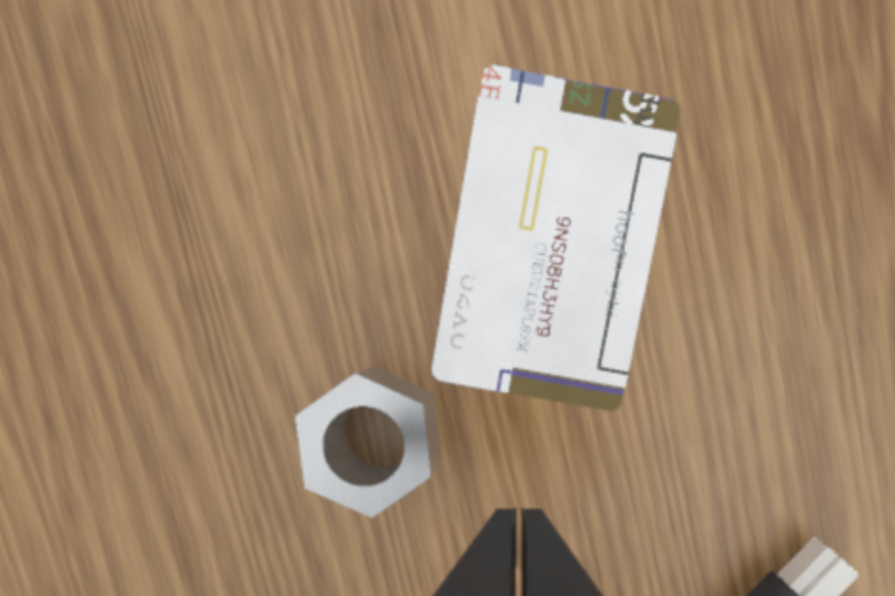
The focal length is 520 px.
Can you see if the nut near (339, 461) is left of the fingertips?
yes
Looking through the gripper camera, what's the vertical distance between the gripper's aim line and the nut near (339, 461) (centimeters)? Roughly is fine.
up: 1 centimeter
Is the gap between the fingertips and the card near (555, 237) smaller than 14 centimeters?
yes
